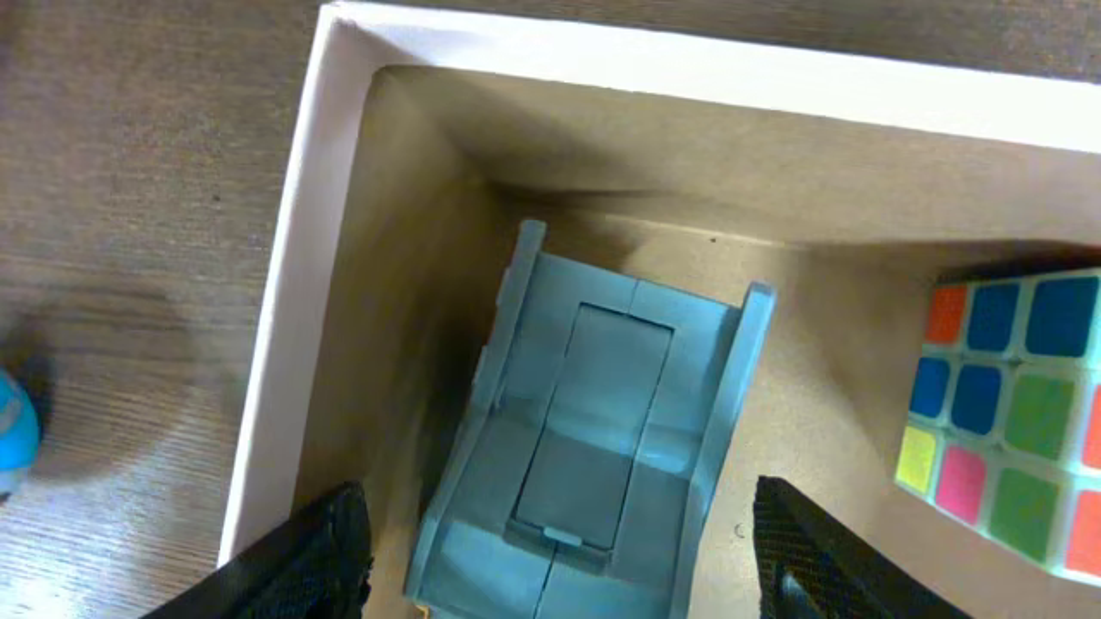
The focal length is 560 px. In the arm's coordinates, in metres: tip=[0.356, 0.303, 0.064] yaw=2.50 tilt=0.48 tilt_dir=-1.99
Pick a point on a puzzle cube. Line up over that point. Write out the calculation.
Puzzle cube: at (1053, 413)
Spot straight below the gripper: (547, 503)
Gap right in the image ≈ 0.099 m
Gap up in the image ≈ 0.015 m
Image right, in the arm's axes = (cos(yaw), sin(yaw)) = (cos(2.50), sin(2.50)) = (-0.801, 0.598)
Image up, in the arm's axes = (-sin(yaw), cos(yaw)) = (-0.598, -0.801)
Move = gap right * image right + gap up * image up = 0.099 * (-0.801, 0.598) + 0.015 * (-0.598, -0.801) = (-0.088, 0.047) m
New position = tip + move = (0.356, 0.303) + (-0.088, 0.047) = (0.268, 0.350) m
Length of the move = sqrt((-0.088)^2 + 0.047^2) = 0.100 m
Lined up already (within 0.02 m)? 0.100 >= 0.02, so no
